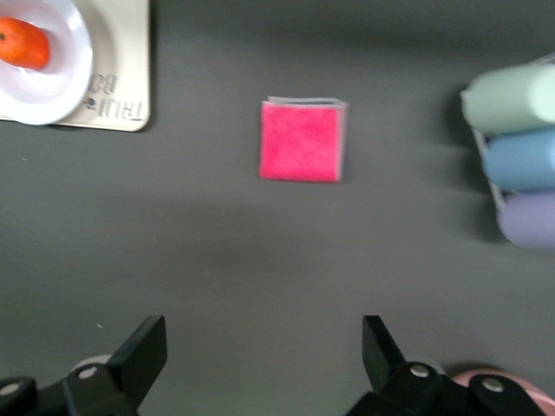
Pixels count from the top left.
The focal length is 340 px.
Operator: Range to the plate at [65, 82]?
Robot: It's about 54.5 cm away.
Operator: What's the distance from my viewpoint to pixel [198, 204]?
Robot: 55.9 cm or so.
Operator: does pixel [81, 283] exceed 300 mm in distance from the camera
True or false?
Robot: true
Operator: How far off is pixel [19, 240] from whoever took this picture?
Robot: 62.5 cm from the camera.
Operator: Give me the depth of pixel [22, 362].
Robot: 68.3 cm.
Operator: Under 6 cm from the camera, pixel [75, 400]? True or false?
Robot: false
